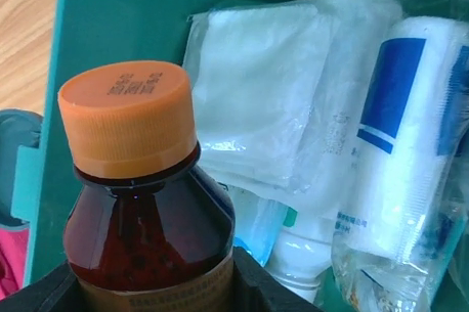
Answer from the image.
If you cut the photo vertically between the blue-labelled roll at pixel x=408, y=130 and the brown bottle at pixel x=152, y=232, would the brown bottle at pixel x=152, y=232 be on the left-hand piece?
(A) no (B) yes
B

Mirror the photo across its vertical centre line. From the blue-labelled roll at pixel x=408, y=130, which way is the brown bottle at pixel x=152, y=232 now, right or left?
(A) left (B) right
B

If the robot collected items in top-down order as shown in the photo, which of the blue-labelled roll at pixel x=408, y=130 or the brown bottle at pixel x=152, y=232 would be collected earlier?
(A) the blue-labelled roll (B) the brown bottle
A

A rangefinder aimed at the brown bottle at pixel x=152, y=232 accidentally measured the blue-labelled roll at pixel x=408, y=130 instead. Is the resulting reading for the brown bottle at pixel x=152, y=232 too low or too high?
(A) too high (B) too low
A

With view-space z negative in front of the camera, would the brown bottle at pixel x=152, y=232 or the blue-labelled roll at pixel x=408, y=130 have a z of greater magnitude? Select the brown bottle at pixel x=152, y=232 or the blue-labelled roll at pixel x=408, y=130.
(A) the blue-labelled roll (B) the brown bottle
A

